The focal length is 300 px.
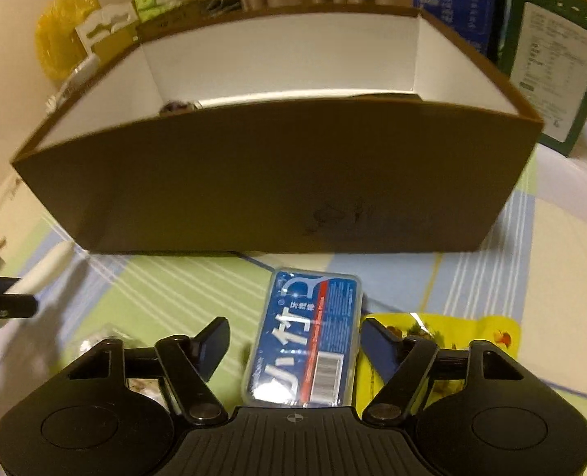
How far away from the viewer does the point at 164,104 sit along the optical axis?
0.362 meters

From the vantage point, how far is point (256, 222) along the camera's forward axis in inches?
7.25

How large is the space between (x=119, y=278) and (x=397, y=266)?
0.692 feet

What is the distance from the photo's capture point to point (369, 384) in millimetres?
144

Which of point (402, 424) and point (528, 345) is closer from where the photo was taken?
point (402, 424)

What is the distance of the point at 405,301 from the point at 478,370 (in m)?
0.118

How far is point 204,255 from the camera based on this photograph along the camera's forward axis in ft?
0.727

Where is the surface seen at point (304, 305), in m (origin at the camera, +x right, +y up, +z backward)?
(0.005, -0.032, -0.141)

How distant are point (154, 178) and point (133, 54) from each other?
24.5 cm

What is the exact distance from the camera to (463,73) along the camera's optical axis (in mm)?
184

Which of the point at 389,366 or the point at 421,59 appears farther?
the point at 421,59

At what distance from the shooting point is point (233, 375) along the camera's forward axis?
16.6 centimetres

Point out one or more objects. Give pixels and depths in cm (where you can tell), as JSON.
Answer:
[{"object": "blue label", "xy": [305, 337], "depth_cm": 13.0}, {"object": "box", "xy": [278, 180], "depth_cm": 15.5}, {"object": "yellow pouch", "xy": [438, 335]}]

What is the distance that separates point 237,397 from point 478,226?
0.182 m

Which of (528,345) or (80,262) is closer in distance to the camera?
(528,345)

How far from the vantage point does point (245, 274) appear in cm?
20.8

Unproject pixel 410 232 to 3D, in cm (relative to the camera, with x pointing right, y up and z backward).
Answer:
(7.3, 0.4, -18.1)

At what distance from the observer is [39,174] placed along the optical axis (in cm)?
15.1
